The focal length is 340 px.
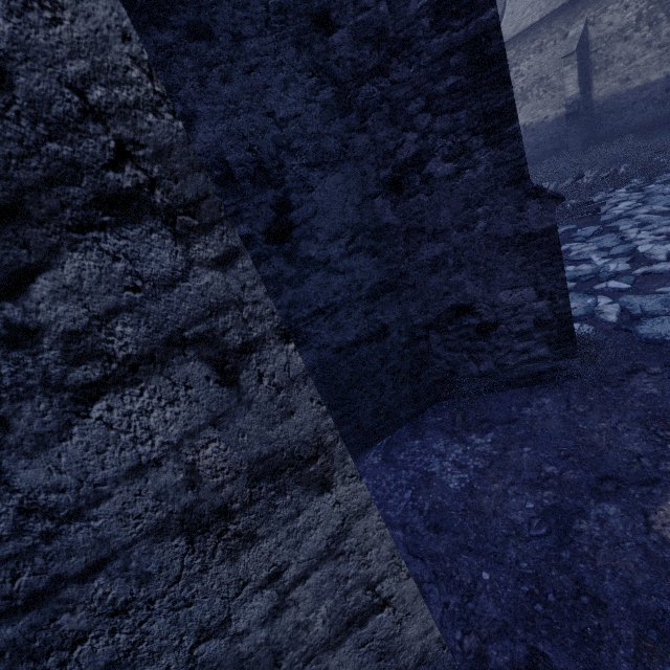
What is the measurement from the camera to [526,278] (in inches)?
145

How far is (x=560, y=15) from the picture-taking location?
1662 centimetres

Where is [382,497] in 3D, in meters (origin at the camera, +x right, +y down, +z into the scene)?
(0.51, 1.75, 3.61)

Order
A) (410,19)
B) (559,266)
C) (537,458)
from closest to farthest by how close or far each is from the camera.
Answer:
(410,19)
(537,458)
(559,266)

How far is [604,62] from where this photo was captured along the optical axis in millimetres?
16094

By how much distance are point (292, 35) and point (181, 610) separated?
4.03 meters

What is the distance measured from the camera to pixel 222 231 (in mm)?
850

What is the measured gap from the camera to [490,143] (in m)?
3.22

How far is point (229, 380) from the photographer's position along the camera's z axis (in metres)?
0.93

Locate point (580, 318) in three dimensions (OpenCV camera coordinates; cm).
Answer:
(371, -25, 506)

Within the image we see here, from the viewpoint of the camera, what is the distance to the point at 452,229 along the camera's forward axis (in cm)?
360

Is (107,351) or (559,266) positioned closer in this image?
(107,351)

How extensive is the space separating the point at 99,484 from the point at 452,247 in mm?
3657

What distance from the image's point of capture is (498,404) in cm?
407

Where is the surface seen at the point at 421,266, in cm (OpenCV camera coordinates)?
(99, -78, 383)

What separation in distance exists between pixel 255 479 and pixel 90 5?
1.18m

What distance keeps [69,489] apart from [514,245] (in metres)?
3.98

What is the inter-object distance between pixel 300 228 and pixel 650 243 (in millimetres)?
6926

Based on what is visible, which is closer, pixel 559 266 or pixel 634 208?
pixel 559 266

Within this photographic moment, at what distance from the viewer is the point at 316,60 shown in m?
3.12

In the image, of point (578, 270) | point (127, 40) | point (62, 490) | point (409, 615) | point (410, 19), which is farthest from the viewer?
point (578, 270)

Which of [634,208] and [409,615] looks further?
[634,208]

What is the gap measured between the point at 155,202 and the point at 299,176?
9.14 ft
